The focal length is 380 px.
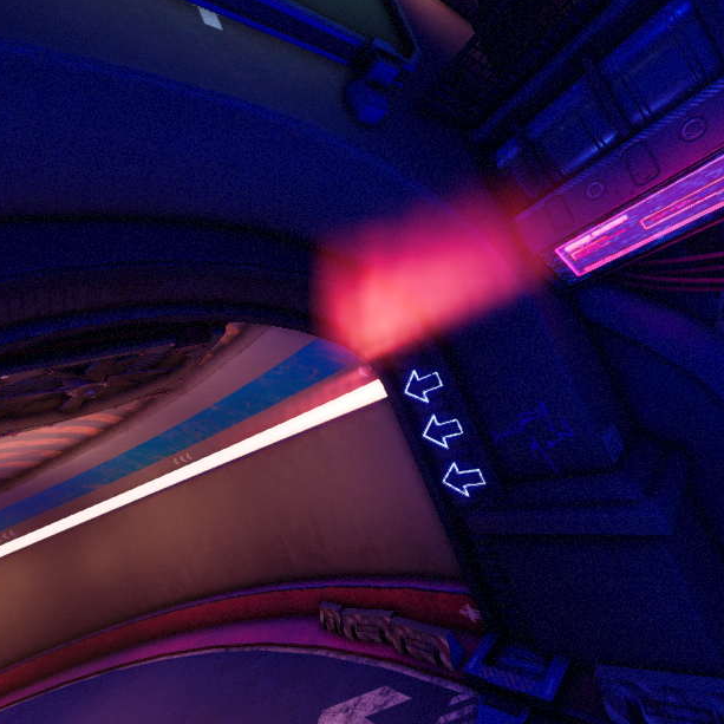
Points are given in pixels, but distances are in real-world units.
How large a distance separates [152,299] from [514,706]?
1213 cm

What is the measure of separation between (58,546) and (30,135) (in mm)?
28650

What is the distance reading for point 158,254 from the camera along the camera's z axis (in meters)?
6.16

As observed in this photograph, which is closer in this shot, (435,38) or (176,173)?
(176,173)

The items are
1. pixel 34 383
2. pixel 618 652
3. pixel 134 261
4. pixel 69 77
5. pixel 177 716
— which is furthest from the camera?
pixel 177 716

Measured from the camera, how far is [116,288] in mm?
6839

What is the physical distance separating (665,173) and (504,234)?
2.83 m

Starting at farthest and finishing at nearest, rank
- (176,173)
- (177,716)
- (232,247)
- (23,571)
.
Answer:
(23,571), (177,716), (232,247), (176,173)

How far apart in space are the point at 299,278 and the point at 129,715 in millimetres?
19500

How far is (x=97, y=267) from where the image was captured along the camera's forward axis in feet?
18.2

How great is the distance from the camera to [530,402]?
28.7 feet

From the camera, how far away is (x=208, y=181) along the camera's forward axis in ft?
19.3

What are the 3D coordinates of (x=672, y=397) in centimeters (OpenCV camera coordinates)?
(732, 83, 883)

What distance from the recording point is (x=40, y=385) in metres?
9.40

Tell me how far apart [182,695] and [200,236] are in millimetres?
18251

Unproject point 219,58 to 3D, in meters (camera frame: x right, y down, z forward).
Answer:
(-1.80, -3.82, 4.80)

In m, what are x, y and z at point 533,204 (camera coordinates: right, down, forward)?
(3.78, -3.46, 8.33)

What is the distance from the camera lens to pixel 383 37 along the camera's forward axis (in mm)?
6352

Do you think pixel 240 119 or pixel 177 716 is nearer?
pixel 240 119

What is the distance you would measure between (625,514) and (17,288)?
1065cm

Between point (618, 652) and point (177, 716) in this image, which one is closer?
point (618, 652)

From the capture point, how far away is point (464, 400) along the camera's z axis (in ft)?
32.0

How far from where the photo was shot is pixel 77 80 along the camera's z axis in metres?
3.84
